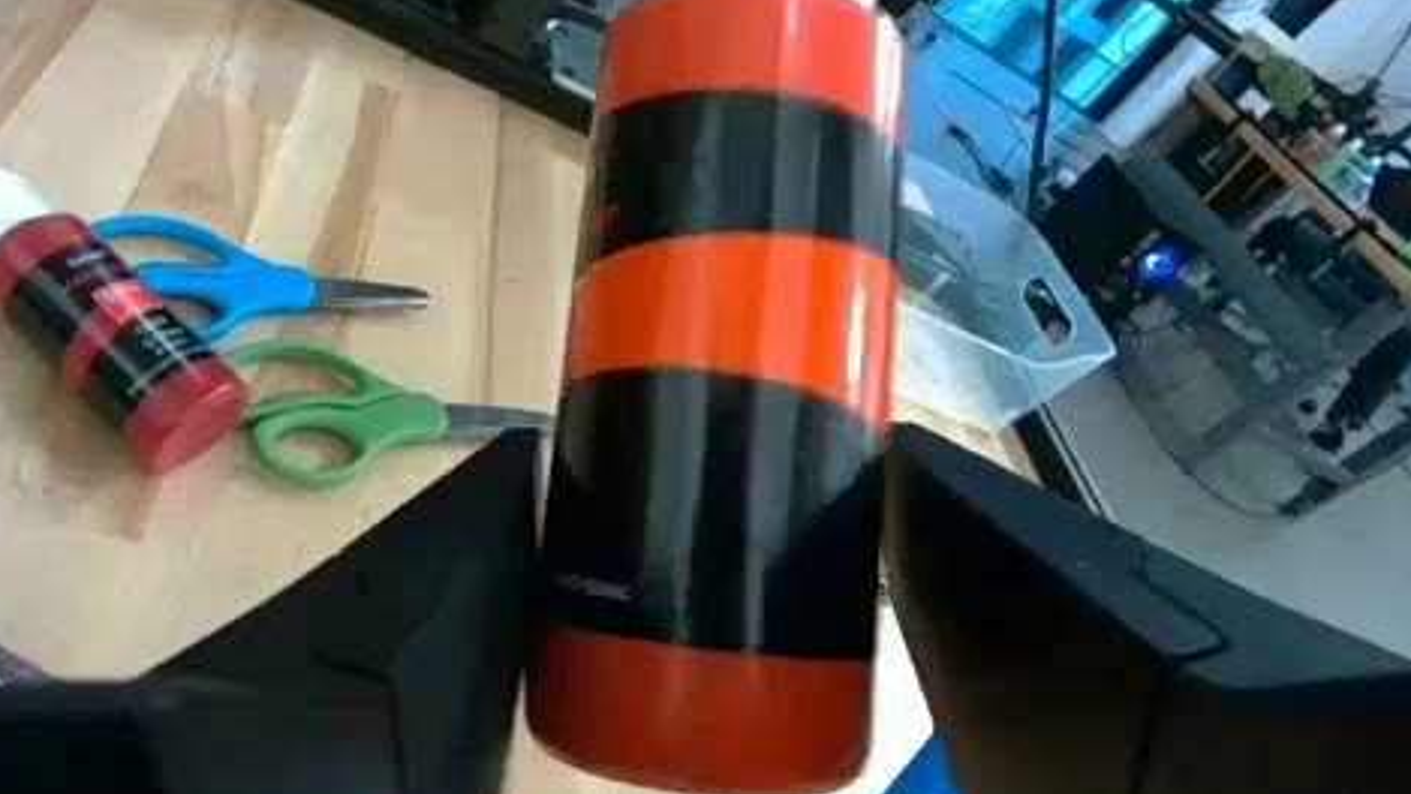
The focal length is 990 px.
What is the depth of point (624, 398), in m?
0.092
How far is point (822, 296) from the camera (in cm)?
9.3
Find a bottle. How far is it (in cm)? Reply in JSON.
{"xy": [145, 374], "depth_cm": 26.1}
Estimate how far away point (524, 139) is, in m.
0.521
